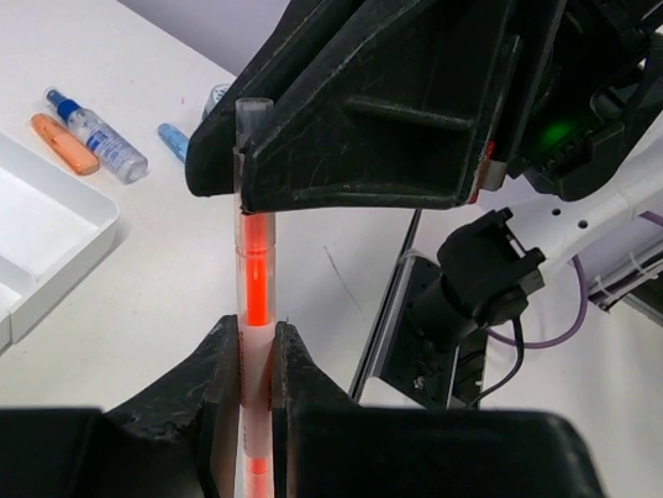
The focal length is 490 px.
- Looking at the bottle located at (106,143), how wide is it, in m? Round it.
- Close to 0.03 meters.
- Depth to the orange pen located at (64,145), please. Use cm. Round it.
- The depth is 47 centimeters.
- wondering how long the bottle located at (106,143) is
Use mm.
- I'd put the bottle located at (106,143) at 134 millimeters.
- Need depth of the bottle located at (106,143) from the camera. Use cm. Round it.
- It's about 48 centimeters away.
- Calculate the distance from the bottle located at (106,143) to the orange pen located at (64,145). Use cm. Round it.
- About 4 centimeters apart.
